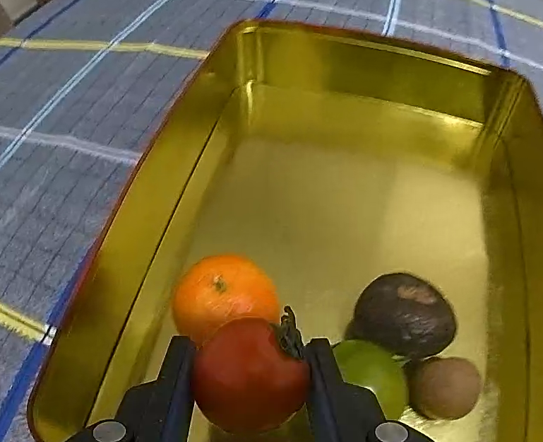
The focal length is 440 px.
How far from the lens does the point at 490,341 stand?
0.169 meters

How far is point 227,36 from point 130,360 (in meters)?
0.169

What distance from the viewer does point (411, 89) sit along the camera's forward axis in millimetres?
245

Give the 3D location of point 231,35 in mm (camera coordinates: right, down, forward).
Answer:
(-21, -103, 224)

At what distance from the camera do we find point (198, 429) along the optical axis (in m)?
0.147

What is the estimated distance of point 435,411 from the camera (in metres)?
0.139

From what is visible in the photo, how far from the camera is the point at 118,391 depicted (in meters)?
0.153

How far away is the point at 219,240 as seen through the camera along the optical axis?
7.82 inches

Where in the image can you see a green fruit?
(377,380)

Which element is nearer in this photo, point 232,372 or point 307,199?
point 232,372

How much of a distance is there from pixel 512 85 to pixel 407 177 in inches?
3.43

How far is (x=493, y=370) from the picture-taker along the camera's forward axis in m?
0.161

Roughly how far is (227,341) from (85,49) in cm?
30.2

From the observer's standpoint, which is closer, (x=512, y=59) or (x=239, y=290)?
(x=239, y=290)

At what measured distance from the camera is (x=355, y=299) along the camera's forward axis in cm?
18.2

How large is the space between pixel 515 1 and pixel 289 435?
0.502 meters

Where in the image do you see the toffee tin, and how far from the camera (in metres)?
(387,196), 0.216 metres

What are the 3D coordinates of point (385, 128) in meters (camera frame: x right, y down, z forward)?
(0.068, -0.055, 0.246)

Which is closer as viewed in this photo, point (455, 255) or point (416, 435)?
point (416, 435)

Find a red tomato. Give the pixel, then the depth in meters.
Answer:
(249, 375), 0.097 meters
